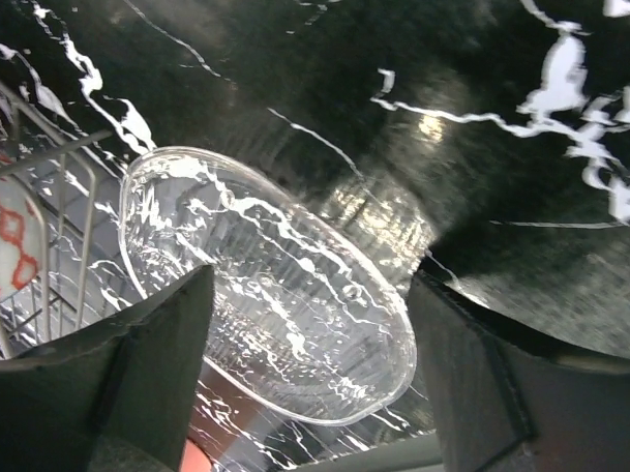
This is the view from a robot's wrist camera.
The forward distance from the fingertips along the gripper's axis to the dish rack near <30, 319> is 12.5 cm.
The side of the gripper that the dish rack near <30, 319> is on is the left.
